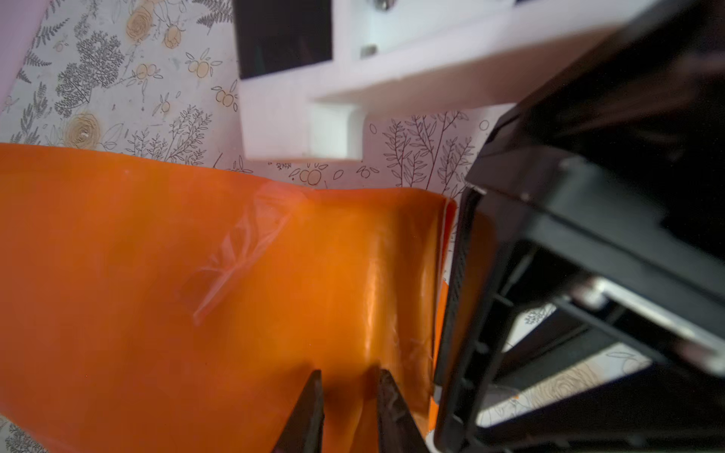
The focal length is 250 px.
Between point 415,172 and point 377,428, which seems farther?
point 415,172

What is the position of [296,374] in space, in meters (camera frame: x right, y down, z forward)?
(-0.021, 0.048, 0.095)

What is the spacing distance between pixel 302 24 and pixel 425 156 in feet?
0.393

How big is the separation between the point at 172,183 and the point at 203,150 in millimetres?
89

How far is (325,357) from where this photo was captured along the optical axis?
9.2cm

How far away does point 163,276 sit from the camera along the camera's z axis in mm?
119

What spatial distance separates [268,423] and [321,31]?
4.73 inches

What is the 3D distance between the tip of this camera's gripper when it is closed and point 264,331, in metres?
0.038

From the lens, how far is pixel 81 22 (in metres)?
0.232

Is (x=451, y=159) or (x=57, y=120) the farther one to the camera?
(x=57, y=120)

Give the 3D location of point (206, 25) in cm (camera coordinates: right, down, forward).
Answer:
(-11.9, -16.0, 20.6)

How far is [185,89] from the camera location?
20.6 centimetres

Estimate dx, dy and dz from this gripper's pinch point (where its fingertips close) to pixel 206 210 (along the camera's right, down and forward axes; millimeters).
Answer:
(-68, -61, 22)

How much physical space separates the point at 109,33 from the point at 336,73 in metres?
0.299

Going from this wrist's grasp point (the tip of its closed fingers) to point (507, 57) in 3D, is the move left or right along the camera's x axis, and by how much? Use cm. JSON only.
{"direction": "right", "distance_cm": 2.9}

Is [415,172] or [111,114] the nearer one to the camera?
[415,172]

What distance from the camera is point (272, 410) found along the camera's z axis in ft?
0.314

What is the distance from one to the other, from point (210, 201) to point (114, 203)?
5.9 cm

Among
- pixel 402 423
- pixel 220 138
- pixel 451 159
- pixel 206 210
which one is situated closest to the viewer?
pixel 402 423

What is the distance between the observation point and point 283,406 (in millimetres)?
95

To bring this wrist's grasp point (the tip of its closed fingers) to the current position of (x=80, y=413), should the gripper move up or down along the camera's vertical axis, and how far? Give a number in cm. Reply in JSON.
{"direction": "down", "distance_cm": 2.5}

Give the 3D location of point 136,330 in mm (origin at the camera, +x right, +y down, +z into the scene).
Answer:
(-101, 41, 117)

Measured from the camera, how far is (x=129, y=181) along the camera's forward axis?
0.131 meters

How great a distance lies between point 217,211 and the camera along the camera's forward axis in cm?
11.5

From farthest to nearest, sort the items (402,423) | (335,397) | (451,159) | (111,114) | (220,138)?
(111,114) > (220,138) > (451,159) > (335,397) > (402,423)

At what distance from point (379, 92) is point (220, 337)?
103mm

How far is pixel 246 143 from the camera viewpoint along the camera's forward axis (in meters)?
0.073
